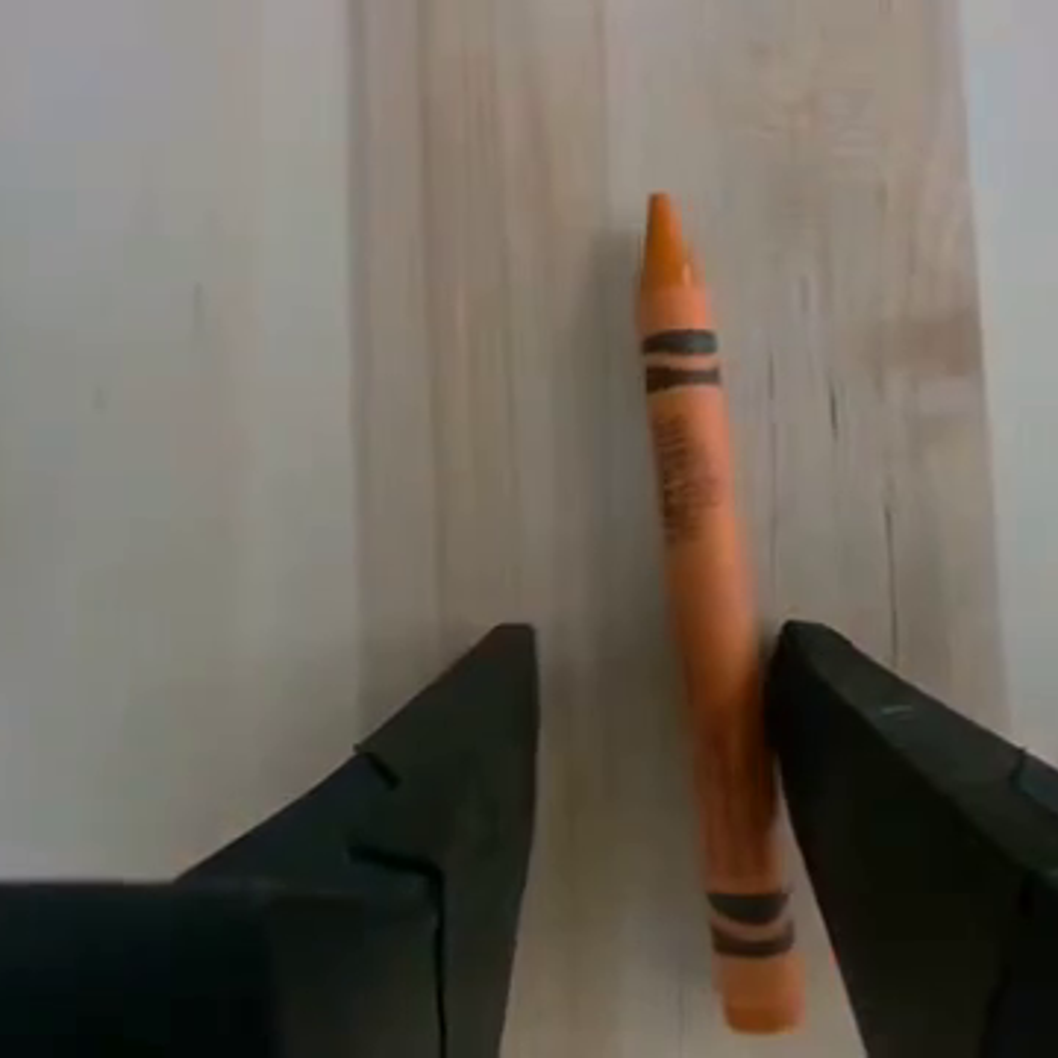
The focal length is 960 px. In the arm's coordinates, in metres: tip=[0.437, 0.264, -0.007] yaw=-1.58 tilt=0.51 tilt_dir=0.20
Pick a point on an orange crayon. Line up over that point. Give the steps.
Orange crayon: at (700, 589)
Where the gripper would land: (681, 687)
Gap right in the image ≈ 0.003 m
Gap up in the image ≈ 0.010 m
Image right, in the arm's axes = (cos(yaw), sin(yaw)) = (cos(-1.58), sin(-1.58)) = (-0.009, -1.000)
Image up, in the arm's axes = (-sin(yaw), cos(yaw)) = (1.000, -0.009)
Move = gap right · image right + gap up · image up = 0.003 · (-0.009, -1.000) + 0.010 · (1.000, -0.009) = (0.010, -0.003) m
Target = tip + move = (0.437, 0.264) + (0.010, -0.003) = (0.447, 0.261) m
Distance to move = √(0.010² + (-0.003)²) = 0.010 m
Lined up before moving (within 0.02 m)? 0.010 < 0.02, so yes
